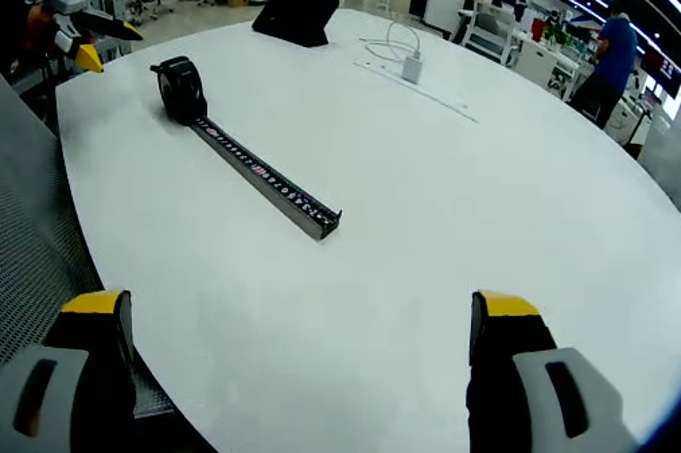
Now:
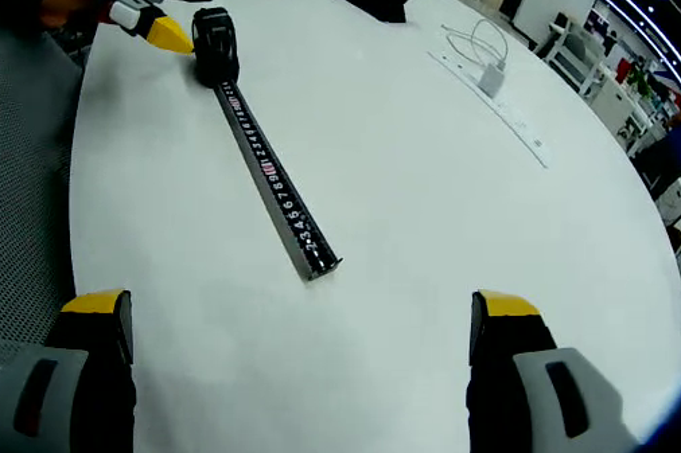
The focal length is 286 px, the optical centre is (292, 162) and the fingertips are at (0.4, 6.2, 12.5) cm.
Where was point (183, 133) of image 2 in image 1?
[173, 164]
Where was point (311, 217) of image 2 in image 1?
[306, 193]
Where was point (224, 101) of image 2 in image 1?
[202, 133]
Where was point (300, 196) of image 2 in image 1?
[291, 182]
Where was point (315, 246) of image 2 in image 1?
[317, 213]
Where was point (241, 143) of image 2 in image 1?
[229, 159]
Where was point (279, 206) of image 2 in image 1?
[278, 193]
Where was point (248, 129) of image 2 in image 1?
[231, 148]
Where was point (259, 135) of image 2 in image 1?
[241, 149]
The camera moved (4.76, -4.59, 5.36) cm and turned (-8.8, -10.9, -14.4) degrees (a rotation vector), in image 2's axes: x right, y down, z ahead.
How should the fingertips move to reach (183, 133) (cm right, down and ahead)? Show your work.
In image 1: (173, 164)
Lens distortion: small
With the camera's turn undone = (173, 164) rotated by (8.8, 10.9, 14.4) degrees = (239, 99)
Shift in x = 239 − 183 = 56 px
Pixels from centre = 239 − 292 = -53 px
Depth = (focal length × move right − pixels from centre × move ahead) ÷ shift = (286 × 4.76 − (-53) × 5.36) ÷ 56 = (1361.36 − (-284.08)) ÷ 56 = 1645.44 ÷ 56 = 29.4 cm
Right of the camera ≈ -11.8 cm
Down from the camera ≈ -3.1 cm
From the fingertips = (right, down, depth) − fingertips = (-11.8, -3.1, 29.4) − (0.4, 6.2, 12.5) = (-12.2, -9.3, 16.9) cm
Between the fingers? no
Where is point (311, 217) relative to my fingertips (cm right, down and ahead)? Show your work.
In image 1: (306, 193)
Lens distortion: small
With the camera's turn undone = (306, 193) rotated by (8.8, 10.9, 14.4) degrees = (358, 159)
Shift in y = 159 − 217 = -58 px
Pixels from centre = 159 − 162 = -3 px
Depth = (focal length × move down − pixels from centre × move ahead) ÷ shift = (286 × (-4.59) − (-3) × 5.36) ÷ (-58) = (-1312.74 − (-16.08)) ÷ (-58) = -1296.66 ÷ (-58) = 22.4 cm
Right of the camera = (x − centre x) × depth ÷ focal length = (311 − 292) × 22.4 ÷ 286 = 1.5 cm
Down from the camera = (y − centre y) × depth ÷ focal length = (217 − 162) × 22.4 ÷ 286 = 4.3 cm
From the fingertips = (right, down, depth) − fingertips = (1.5, 4.3, 22.4) − (0.4, 6.2, 12.5) = (1.1, -1.9, 9.9) cm
Between the fingers? no
